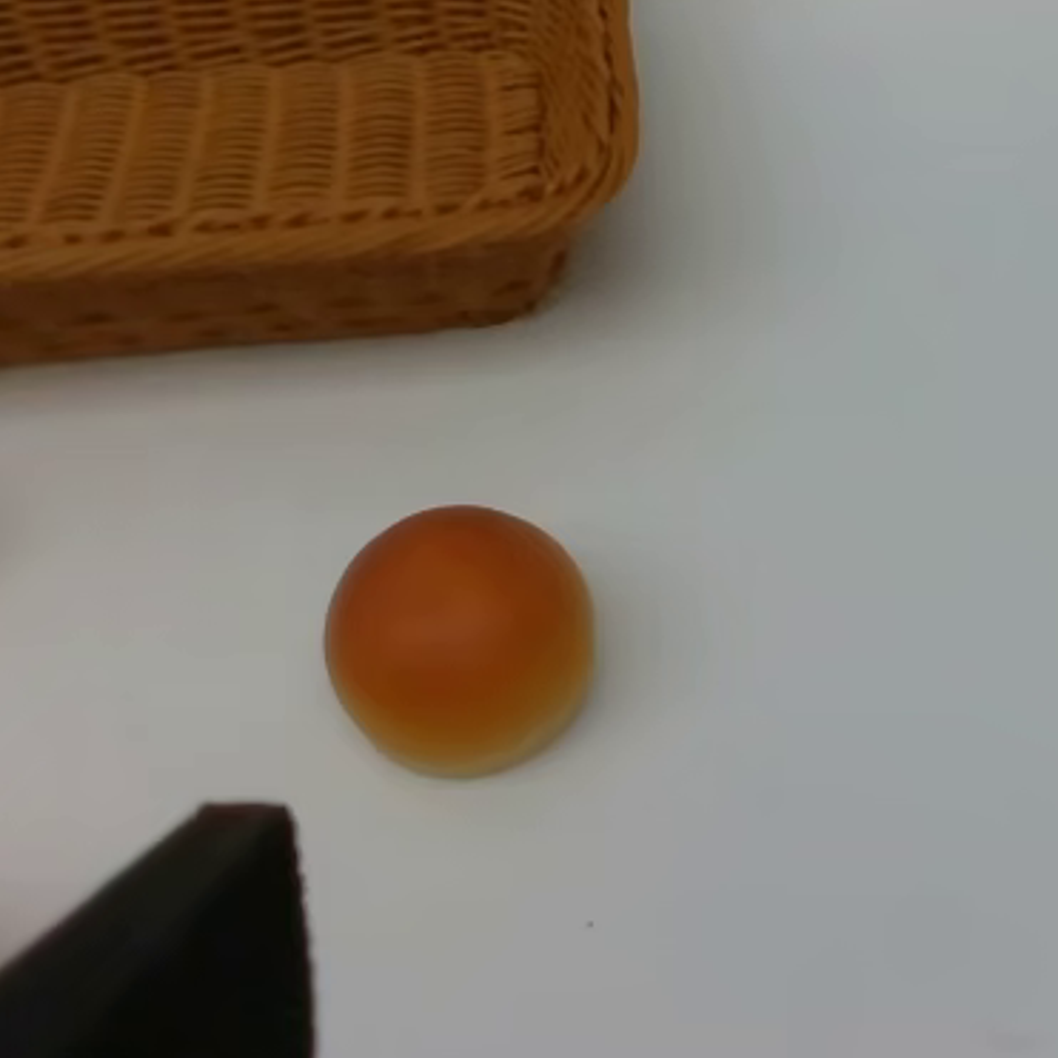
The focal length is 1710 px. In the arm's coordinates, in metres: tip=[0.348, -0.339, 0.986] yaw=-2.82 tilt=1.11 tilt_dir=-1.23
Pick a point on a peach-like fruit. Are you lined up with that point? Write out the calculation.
Peach-like fruit: pixel (460, 640)
Going straight down, the gripper lands: below the image
Error right in the image ≈ -0.090 m
Error up in the image ≈ 0.180 m
Image right, in the arm's axes = (cos(yaw), sin(yaw)) = (cos(-2.82), sin(-2.82)) = (-0.949, -0.316)
Image up, in the arm's axes = (-sin(yaw), cos(yaw)) = (0.316, -0.949)
Move = error right × image right + error up × image up = -0.090 × (-0.949, -0.316) + 0.180 × (0.316, -0.949) = (0.142, -0.142) m
Target = tip + move = (0.348, -0.339) + (0.142, -0.142) = (0.490, -0.481) m
Distance to move = √(0.142² + (-0.142)²) = 0.201 m
Lined up (within 0.02 m)? 0.201 ≥ 0.02, so no
